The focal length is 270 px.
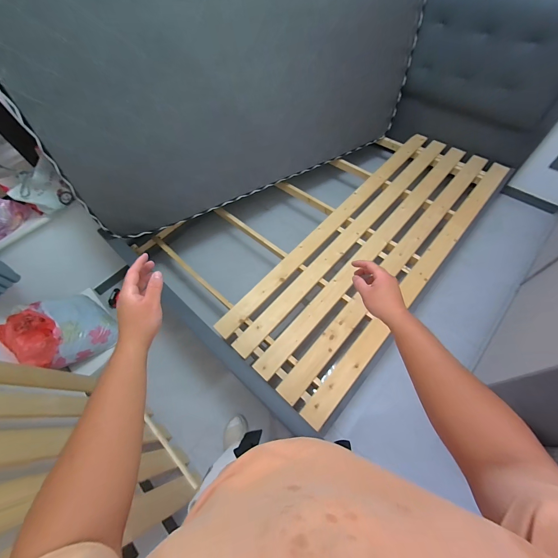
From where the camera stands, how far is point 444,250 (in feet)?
4.634

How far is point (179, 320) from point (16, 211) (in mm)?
848

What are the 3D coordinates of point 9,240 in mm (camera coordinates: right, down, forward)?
(-1124, -166, 1131)

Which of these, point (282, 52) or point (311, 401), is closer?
point (311, 401)

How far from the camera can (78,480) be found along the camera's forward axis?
11.22 inches

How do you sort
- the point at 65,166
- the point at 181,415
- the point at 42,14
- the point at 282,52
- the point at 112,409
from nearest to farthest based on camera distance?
the point at 112,409
the point at 42,14
the point at 65,166
the point at 282,52
the point at 181,415

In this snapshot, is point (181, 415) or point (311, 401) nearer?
point (311, 401)

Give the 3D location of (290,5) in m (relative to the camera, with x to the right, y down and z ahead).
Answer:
(0.052, -1.235, 1.164)

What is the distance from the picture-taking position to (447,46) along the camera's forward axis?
4.689 ft

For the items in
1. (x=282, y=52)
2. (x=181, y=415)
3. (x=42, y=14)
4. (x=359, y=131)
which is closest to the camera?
(x=42, y=14)

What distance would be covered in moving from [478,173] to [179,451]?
2.262m

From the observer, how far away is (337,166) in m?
1.834

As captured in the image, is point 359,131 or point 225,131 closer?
point 225,131

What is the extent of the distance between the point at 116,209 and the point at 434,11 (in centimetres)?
190.3

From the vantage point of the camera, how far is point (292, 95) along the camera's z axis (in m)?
1.434

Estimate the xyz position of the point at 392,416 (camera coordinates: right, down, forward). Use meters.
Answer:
(0.457, 0.546, 1.090)

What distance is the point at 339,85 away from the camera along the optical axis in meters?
1.510

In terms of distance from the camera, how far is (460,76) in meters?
1.501

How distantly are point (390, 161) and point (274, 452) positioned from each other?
6.440 feet

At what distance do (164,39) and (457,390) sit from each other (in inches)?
54.39

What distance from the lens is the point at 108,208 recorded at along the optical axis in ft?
4.058

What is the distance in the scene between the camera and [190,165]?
4.382 ft

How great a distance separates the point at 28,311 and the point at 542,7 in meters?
2.635
